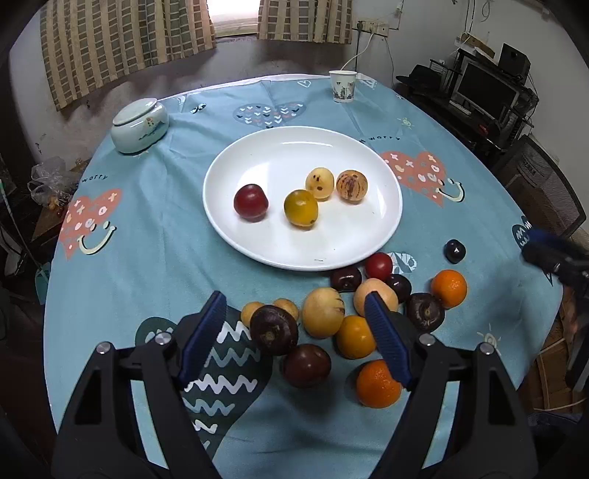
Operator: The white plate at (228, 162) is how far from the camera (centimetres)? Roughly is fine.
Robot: 30 cm
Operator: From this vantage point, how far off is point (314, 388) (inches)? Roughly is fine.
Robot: 7 in
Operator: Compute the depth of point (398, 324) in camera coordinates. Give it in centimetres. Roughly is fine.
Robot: 8 cm
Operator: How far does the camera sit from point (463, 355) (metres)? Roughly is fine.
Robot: 0.06 m
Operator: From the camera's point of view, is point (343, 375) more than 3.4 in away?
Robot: yes
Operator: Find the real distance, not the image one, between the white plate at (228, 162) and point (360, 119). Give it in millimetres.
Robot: 321 mm
